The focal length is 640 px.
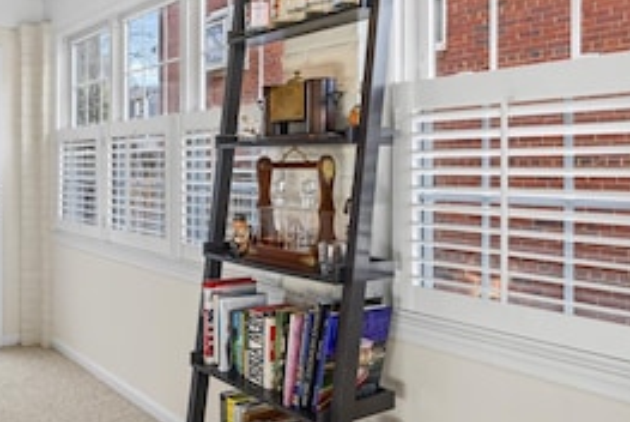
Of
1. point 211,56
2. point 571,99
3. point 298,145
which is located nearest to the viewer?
point 571,99

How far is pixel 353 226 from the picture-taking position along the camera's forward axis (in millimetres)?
1809

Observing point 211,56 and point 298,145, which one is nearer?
point 298,145

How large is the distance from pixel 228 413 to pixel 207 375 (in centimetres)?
14

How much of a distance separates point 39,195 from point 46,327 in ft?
2.97

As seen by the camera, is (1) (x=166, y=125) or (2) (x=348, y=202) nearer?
(2) (x=348, y=202)

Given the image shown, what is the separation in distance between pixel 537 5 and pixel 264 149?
1002 millimetres

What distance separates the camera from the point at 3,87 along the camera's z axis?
12.9 ft

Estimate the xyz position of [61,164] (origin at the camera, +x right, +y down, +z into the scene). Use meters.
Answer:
(-1.66, -0.31, 3.92)

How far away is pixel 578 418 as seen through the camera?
1707mm

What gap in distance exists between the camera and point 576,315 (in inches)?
67.5

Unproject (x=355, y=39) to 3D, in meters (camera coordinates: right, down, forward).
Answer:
(0.11, -0.54, 2.08)

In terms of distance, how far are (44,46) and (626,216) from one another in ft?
11.7

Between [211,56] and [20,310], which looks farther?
[20,310]

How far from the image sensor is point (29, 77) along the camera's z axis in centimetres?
394

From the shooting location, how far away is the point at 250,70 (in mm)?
2606

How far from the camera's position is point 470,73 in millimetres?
1894

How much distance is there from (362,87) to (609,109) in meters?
0.57

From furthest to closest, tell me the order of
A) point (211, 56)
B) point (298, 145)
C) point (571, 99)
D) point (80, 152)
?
point (80, 152) > point (211, 56) > point (298, 145) > point (571, 99)

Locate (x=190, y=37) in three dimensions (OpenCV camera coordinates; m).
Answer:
(-0.58, -0.80, 2.86)

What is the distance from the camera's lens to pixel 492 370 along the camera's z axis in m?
1.85

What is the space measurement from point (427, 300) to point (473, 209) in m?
0.30

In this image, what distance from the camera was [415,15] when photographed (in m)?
2.01
